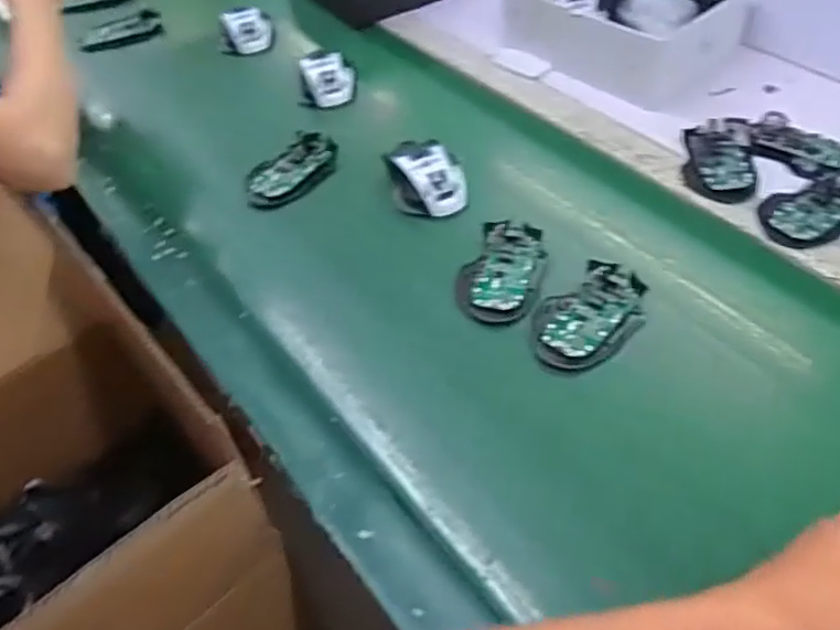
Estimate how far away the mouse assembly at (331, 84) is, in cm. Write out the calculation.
Endpoints: (299, 80), (357, 80)
Physical span ~ 7.1 cm
Span in pixels = 357 - 299 = 58 px
Focal length ~ 710 px
Distance from the camera = focal length * physical span / span in pixels = 710 * 7.1 / 58 = 86.9 cm
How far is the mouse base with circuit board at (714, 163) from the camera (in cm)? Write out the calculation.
Endpoints: (722, 121), (722, 204)
Physical span ~ 8.6 cm
Span in pixels = 204 - 121 = 83 px
Distance from the camera = focal length * physical span / span in pixels = 710 * 8.6 / 83 = 73.6 cm
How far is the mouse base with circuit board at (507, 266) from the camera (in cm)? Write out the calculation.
Endpoints: (503, 220), (503, 326)
Physical span ~ 9.7 cm
Span in pixels = 326 - 220 = 106 px
Distance from the camera = focal length * physical span / span in pixels = 710 * 9.7 / 106 = 65.0 cm
